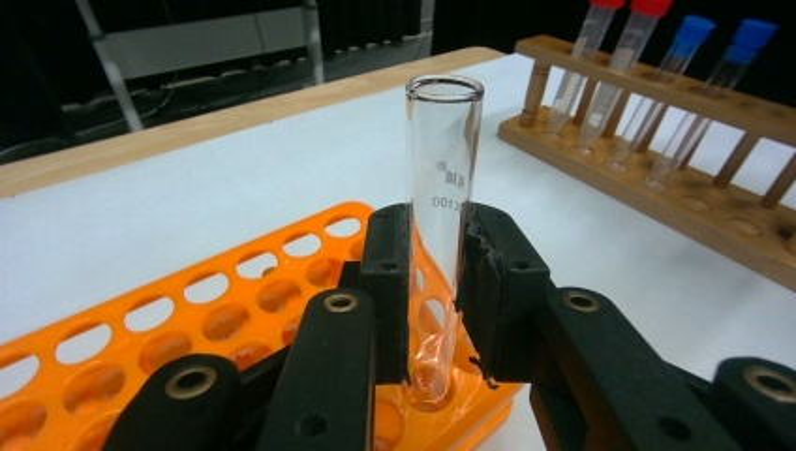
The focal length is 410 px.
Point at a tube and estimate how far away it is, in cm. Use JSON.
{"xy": [443, 96], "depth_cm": 6.5}
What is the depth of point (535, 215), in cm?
29.2
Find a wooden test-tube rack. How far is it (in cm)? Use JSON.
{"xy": [738, 220], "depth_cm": 27.1}
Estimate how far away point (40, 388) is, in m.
0.137
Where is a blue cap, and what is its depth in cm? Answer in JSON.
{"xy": [755, 31], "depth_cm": 22.5}
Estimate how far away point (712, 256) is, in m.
0.264
